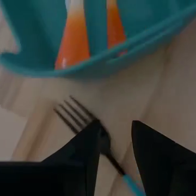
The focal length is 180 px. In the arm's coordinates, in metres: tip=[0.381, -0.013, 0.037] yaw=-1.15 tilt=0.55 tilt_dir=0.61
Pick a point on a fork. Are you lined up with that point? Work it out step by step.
Fork: pixel (82, 118)
Going straight down, the gripper lands at: (120, 131)
Offset right in the picture ≈ -0.033 m
Offset up in the picture ≈ 0.012 m
Picture right, in the arm's axes = (cos(yaw), sin(yaw)) = (cos(-1.15), sin(-1.15)) = (0.408, -0.913)
Picture up, in the arm's axes = (-sin(yaw), cos(yaw)) = (0.913, 0.408)
Move = offset right * picture right + offset up * picture up = -0.033 * (0.408, -0.913) + 0.012 * (0.913, 0.408) = (-0.003, 0.035) m
New position = tip + move = (0.381, -0.013) + (-0.003, 0.035) = (0.378, 0.022) m
Distance to move = sqrt((-0.003)^2 + 0.035^2) = 0.035 m
Lined up (within 0.02 m)? 0.035 >= 0.02, so no
